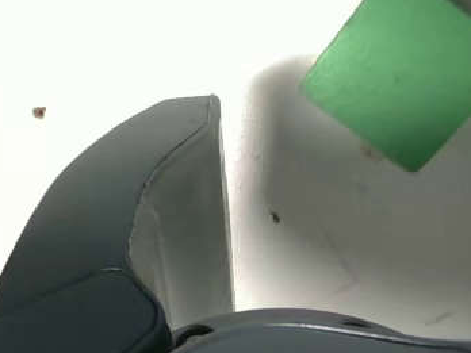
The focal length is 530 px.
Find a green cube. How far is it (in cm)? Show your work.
Position in the image: (409, 69)
Edge pixels: (359, 136), (458, 7)
Apparent size = √((458 - 359)² + (136 - 7)²) = 163 px
Actual size ≈ 4.1 cm
Distance from the camera = focal length × actual size / apparent size = 530 × 4.1 / 163 = 13.3 cm
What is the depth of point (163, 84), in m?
0.194
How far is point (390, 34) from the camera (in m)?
0.138
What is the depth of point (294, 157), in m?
0.190
